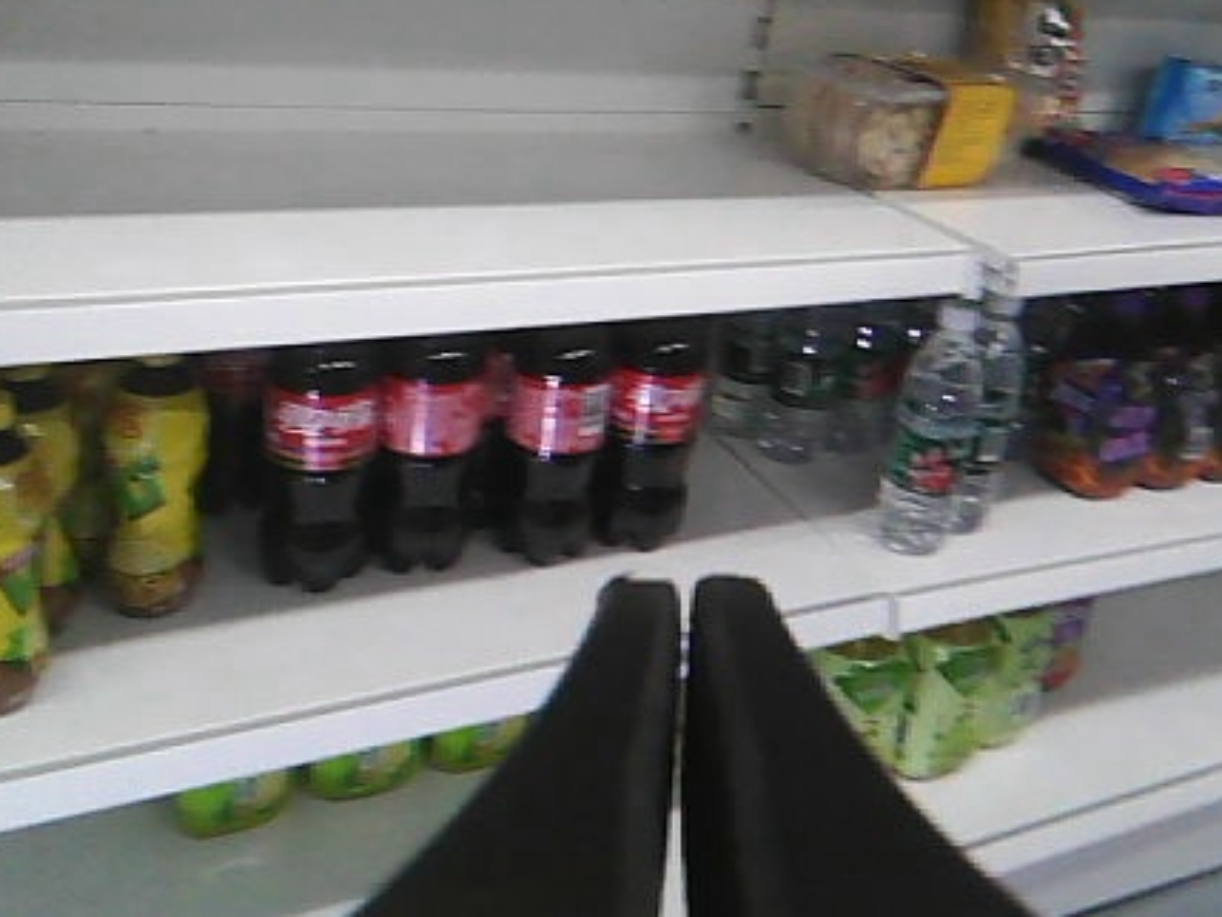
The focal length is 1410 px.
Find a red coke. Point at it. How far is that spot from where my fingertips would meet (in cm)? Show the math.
Where the fingertips would meet: pixel (684, 680), depth ≈ 12.0 cm
Red coke: pixel (662, 357), depth ≈ 107.8 cm
Ahead = object depth - fingertip depth = 107.8 - 12.0 = 95.8 cm
Right of the fingertips ≈ -1.7 cm
Down from the fingertips ≈ -0.8 cm
Total distance = √(ahead² + right² + down²) = √(95.8² + (-1.7)² + (-0.8)²) = 95.8 cm
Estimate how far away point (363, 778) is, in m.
1.189
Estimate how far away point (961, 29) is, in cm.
138.4
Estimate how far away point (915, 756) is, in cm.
131.3
